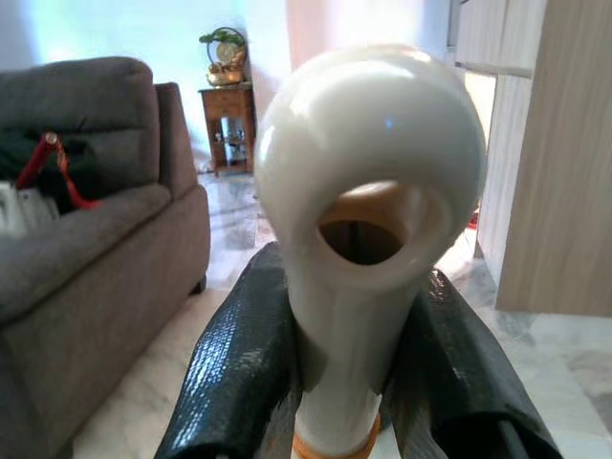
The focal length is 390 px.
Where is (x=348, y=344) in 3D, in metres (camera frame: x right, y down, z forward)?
(0.007, 0.019, 0.065)

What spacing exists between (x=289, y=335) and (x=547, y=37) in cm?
126.4

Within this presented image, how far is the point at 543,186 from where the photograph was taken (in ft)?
3.872

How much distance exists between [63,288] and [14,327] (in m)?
0.113

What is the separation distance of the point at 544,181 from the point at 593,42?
14.81 inches

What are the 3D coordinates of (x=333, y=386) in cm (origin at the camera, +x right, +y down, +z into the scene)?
(0.5, 3.1, 7.5)

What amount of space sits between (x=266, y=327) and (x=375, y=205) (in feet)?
0.088

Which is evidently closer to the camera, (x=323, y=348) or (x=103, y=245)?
(x=323, y=348)

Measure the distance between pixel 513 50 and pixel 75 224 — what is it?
1431 millimetres

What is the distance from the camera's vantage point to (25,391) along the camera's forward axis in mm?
839

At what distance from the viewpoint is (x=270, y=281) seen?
0.235ft

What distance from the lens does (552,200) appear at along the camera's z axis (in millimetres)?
1190

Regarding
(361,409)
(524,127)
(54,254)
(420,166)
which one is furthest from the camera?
(524,127)

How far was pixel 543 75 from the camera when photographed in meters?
1.060

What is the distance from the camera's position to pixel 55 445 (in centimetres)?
90.4

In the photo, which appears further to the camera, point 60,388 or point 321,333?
point 60,388

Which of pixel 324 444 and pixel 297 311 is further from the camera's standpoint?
pixel 324 444

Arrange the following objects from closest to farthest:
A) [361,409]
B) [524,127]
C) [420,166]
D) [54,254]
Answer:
[420,166], [361,409], [54,254], [524,127]

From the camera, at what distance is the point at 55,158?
38.06 inches

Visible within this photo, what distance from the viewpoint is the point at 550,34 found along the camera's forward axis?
102.1 cm

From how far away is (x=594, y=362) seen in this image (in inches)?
44.64

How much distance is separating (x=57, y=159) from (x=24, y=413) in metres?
0.582

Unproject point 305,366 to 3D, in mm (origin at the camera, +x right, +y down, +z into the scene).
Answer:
(-1, 26, 73)
